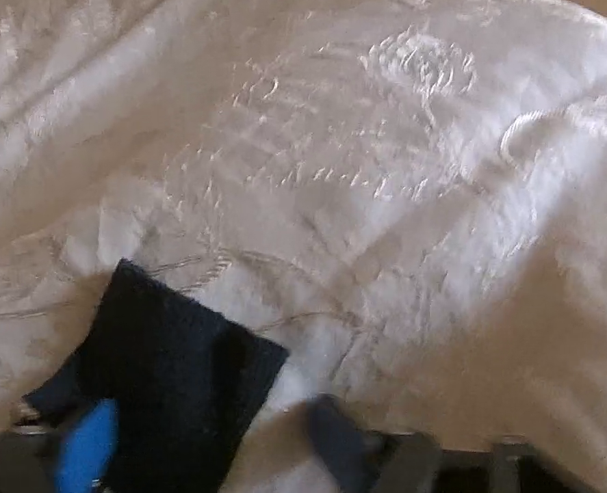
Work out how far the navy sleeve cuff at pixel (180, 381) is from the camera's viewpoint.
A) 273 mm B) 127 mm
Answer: B
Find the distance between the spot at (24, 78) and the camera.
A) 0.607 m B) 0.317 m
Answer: B
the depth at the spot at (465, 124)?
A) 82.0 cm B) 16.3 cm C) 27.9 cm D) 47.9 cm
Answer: B
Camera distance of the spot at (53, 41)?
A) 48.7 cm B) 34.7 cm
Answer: B
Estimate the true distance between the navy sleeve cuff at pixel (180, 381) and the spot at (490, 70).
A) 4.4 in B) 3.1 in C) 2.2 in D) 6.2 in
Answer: D
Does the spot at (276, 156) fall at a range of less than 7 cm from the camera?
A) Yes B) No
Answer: B
